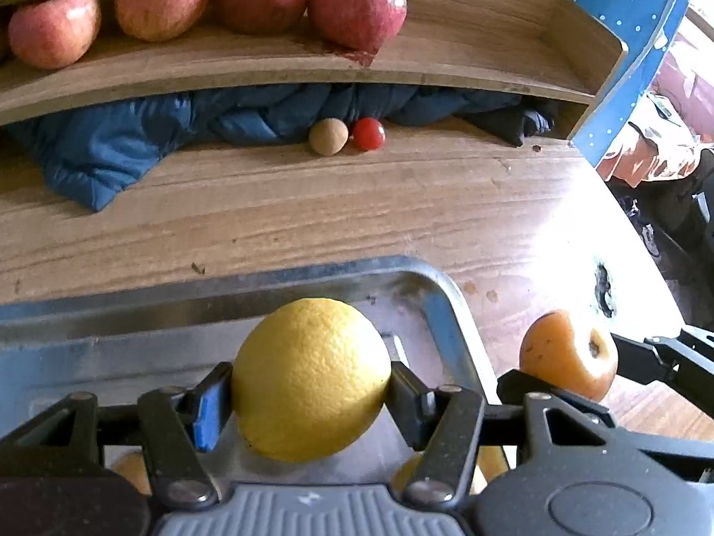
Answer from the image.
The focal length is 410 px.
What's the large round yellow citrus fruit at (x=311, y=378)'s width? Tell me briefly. Maybe 0.054 metres.
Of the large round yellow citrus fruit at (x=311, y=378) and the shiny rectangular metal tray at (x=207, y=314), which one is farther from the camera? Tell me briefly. Probably the shiny rectangular metal tray.
